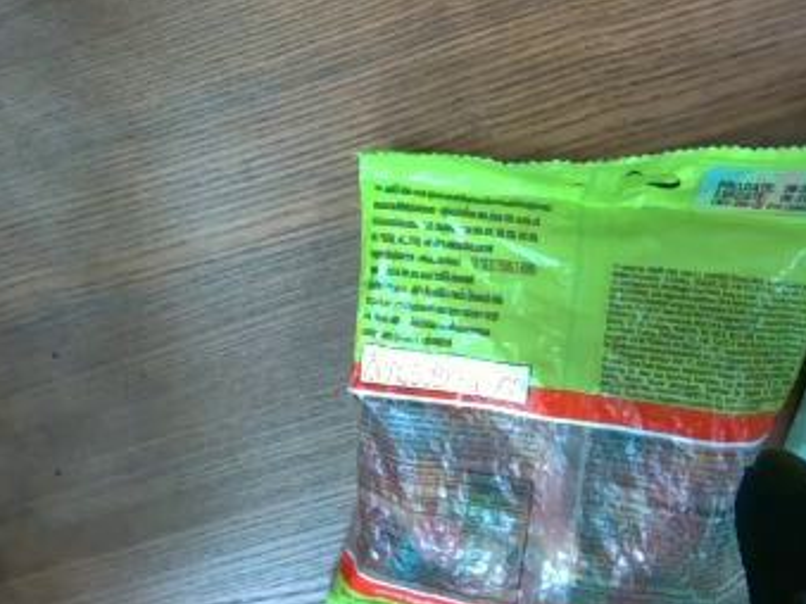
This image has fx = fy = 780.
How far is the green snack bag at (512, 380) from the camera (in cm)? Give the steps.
Actual span ~ 12.2 cm
Endpoints: (353, 369), (780, 401)
Apparent span = sqrt((780 - 353)**2 + (401 - 369)**2) = 428 px
Distance from the camera = focal length * actual span / apparent span = 780 * 12.2 / 428 = 22.2 cm
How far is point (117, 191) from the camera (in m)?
0.267
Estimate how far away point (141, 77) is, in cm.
26.1
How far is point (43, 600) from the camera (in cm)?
29.1
